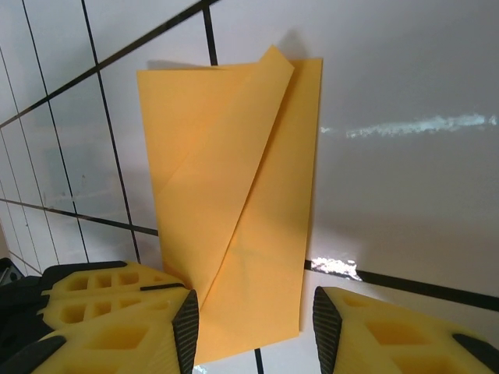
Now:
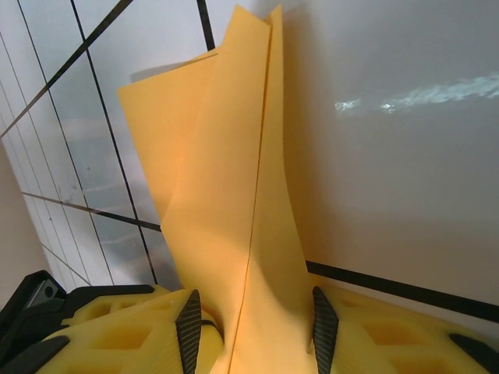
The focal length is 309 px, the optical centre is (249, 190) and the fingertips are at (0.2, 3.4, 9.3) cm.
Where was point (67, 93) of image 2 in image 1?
[68, 101]
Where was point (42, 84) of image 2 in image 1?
[42, 95]
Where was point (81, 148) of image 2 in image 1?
[77, 156]
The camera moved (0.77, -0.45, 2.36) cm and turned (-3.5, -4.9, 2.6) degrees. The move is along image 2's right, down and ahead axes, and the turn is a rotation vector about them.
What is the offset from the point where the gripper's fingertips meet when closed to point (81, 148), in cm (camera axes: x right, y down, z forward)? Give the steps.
Same point in image 1: (77, 156)
Lens distortion: small
Without the rotation = (77, 156) rotated by (3.5, 4.9, -2.6) degrees = (107, 146)
Shift in x = 107 − 81 = 26 px
Pixels from centre = 107 − 249 = -142 px
Depth = (focal length × move right − pixels from centre × move ahead) ÷ shift = (309 × 0.77 − (-142) × 2.36) ÷ 26 = (237.93 − (-335.12)) ÷ 26 = 573.05 ÷ 26 = 22.0 cm
Right of the camera = (x − centre x) × depth ÷ focal length = (81 − 249) × 22.0 ÷ 309 = -12.0 cm
Down from the camera = (y − centre y) × depth ÷ focal length = (148 − 190) × 22.0 ÷ 309 = -3.0 cm
From the fingertips = (right, down, depth) − fingertips = (-12.0, -3.0, 22.0) − (0.2, 3.4, 9.3) = (-12.2, -6.4, 12.7) cm
Between the fingers? no
